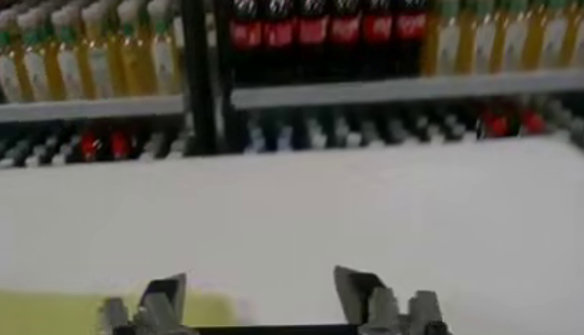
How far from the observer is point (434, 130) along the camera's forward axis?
1.212m

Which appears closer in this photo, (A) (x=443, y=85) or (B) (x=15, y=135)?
(A) (x=443, y=85)

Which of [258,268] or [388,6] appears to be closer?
[258,268]

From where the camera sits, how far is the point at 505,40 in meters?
1.079

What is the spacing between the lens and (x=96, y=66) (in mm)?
1042

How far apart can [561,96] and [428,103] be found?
1.147 ft

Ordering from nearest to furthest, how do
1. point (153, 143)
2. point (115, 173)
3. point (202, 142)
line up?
point (115, 173) < point (202, 142) < point (153, 143)

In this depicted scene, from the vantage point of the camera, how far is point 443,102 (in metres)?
1.338

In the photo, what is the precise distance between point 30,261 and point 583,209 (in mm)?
528

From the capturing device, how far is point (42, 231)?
45.7 centimetres

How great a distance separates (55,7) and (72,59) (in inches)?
6.92

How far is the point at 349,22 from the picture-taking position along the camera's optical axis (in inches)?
41.19

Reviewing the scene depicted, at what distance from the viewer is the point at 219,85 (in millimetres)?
989

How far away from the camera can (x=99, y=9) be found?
3.376 ft

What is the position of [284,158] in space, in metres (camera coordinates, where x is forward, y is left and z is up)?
(0.594, 0.011, 0.011)

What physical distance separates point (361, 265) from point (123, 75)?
2.785ft

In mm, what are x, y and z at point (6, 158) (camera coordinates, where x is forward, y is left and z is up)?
(1172, 743, 25)

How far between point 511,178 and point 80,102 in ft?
2.944

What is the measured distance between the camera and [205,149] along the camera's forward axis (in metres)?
1.032

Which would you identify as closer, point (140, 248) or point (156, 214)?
point (140, 248)

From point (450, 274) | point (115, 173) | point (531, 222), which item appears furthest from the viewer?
point (115, 173)

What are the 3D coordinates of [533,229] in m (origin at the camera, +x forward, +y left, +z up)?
(0.453, -0.221, -0.058)

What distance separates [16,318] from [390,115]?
111.9 centimetres
